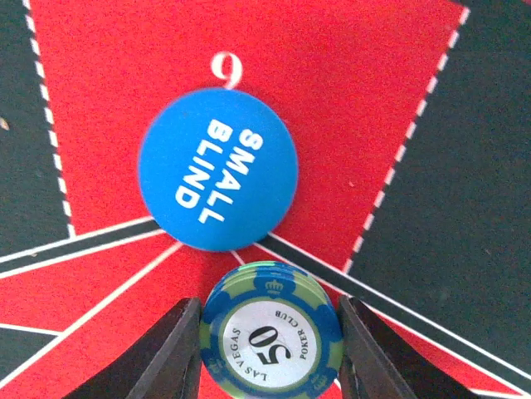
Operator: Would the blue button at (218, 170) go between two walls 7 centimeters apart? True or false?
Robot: True.
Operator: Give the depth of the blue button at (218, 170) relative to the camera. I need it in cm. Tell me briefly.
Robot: Estimated at 9.7 centimeters.
